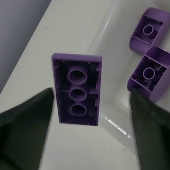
I need to line up with the tray at 109,16. How far sideways in centimeters?

right by 1.7 cm

How far across, left or right, is the purple lego at 77,89 from the jaws in centimeters?

left by 0.8 cm

What is the forward (approach-axis) distance from the jaw tips to the tray at 109,16 in centimeters?

approx. 9.3 cm

